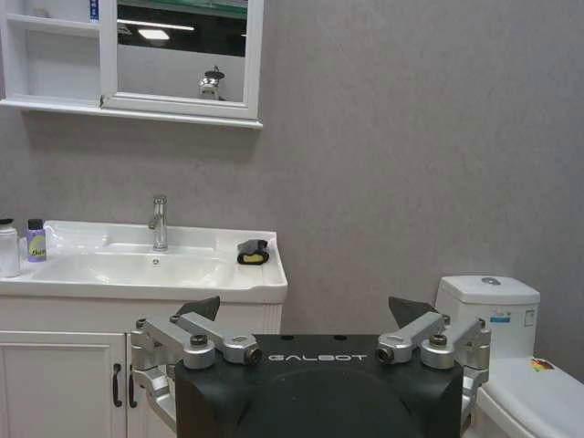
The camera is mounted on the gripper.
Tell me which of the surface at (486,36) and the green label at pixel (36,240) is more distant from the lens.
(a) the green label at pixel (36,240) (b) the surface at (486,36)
(b) the surface at (486,36)
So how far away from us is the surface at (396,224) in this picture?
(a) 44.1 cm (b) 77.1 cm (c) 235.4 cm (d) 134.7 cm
(d) 134.7 cm
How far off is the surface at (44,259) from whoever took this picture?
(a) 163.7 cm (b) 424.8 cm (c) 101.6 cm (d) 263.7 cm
(c) 101.6 cm
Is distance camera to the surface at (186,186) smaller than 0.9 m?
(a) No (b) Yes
(a) No
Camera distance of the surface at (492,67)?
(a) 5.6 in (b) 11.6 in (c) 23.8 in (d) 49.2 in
(d) 49.2 in
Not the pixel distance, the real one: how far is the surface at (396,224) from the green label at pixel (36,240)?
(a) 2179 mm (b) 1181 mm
(b) 1181 mm
